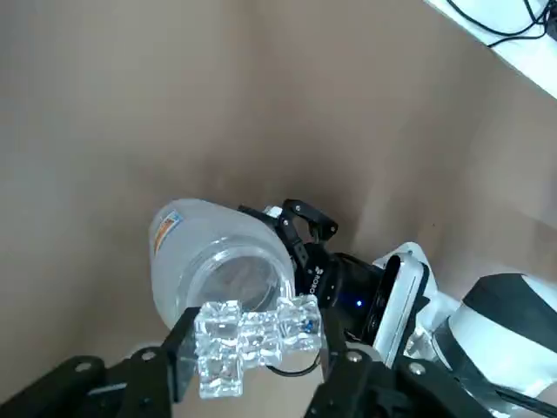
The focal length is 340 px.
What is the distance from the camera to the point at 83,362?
0.100m

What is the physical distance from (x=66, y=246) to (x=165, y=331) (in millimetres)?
146

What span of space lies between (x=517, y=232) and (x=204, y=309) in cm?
67.9

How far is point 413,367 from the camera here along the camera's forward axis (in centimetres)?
9.8

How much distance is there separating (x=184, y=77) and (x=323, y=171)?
210mm

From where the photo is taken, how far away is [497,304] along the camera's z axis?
12.58 inches

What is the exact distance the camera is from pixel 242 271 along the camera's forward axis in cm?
18.5

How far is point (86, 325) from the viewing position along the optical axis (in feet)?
1.205

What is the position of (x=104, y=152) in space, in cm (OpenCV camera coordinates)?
(-18.8, -6.5, 35.9)

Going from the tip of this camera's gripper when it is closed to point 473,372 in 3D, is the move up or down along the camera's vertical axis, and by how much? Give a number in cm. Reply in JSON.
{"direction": "down", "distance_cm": 9.9}

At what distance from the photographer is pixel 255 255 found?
0.611ft

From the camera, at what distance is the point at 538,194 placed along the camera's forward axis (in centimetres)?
63.9

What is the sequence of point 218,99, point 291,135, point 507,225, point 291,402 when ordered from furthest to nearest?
point 507,225 → point 291,402 → point 291,135 → point 218,99

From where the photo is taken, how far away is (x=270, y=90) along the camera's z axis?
1.388 feet

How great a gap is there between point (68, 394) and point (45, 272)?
0.320m

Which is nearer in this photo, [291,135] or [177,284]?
[177,284]

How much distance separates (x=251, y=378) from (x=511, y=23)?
0.708m

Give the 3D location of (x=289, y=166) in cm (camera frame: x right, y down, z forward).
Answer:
(1.2, -6.1, 44.2)

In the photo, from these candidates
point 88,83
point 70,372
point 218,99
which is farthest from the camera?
point 218,99

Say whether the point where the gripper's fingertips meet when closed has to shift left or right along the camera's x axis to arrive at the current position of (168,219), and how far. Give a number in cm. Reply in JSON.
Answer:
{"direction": "left", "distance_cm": 8.8}

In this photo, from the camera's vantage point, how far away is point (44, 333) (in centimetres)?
35.3

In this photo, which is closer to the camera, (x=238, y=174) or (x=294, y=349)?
(x=294, y=349)

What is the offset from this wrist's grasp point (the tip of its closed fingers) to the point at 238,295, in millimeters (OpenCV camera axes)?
(-15, -5, 32)

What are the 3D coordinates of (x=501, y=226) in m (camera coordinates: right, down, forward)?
(0.403, 0.024, 0.609)

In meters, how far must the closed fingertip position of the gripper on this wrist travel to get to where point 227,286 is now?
0.036

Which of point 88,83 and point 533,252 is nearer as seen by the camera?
point 88,83

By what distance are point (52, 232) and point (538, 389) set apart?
0.501 m
